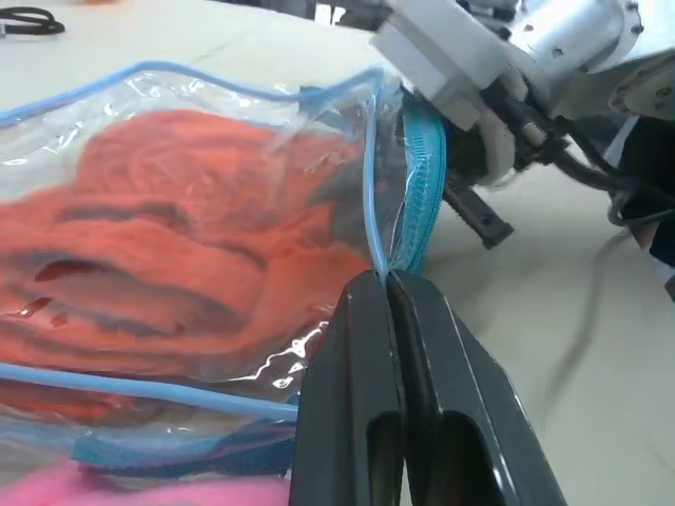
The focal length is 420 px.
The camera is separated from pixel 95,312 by 5.1 inches.
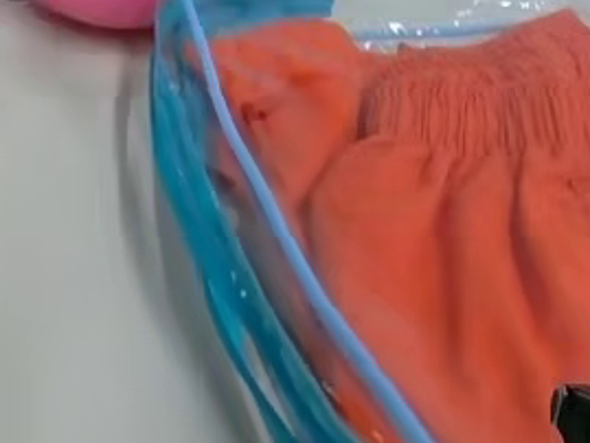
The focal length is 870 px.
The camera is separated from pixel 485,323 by 8.5 inches.
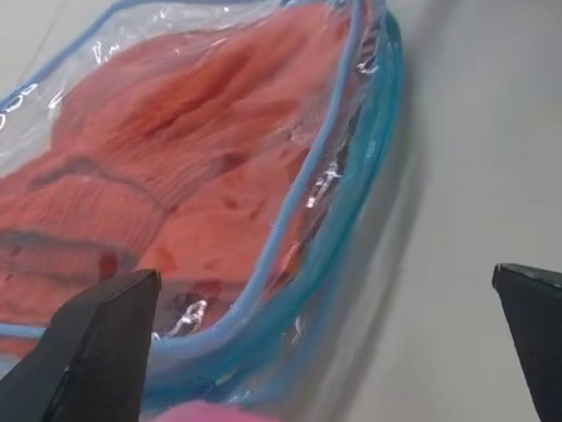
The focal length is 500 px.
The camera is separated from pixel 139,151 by 8.3 inches.
